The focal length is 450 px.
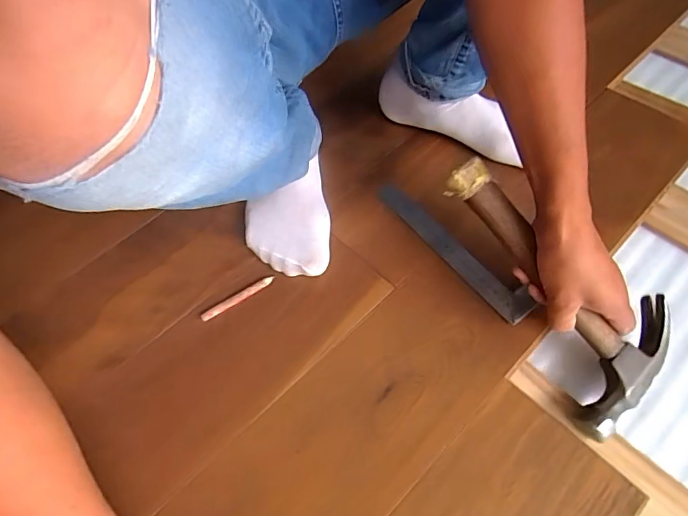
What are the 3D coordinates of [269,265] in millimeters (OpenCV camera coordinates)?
(-87, 9, 552)

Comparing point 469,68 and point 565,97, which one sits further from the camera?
point 469,68

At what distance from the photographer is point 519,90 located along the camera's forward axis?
1.181 feet

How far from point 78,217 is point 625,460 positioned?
64.3 centimetres

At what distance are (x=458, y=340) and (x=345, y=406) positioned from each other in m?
0.136

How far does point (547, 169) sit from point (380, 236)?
23.5 cm

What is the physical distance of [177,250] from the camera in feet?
1.969

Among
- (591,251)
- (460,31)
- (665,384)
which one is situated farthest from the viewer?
(460,31)

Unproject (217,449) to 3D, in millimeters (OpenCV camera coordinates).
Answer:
(-120, 184, 449)

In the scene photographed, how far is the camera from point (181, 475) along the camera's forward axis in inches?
17.25

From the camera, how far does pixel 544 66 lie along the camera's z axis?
0.344m

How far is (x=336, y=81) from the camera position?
2.393ft

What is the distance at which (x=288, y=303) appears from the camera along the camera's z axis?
52.6 centimetres

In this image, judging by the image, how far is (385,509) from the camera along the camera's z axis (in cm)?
40.3

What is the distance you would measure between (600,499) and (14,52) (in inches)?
19.07

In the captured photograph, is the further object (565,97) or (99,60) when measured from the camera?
(565,97)

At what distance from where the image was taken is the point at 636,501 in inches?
14.48

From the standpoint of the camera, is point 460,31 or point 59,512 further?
point 460,31

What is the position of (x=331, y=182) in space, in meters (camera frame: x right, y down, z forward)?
(-0.015, -0.105, 0.631)

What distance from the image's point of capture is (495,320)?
474 mm

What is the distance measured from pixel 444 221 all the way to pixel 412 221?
0.041 m

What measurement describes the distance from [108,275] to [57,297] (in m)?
0.056

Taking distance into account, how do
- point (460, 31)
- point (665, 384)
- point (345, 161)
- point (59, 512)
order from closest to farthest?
point (59, 512), point (665, 384), point (460, 31), point (345, 161)
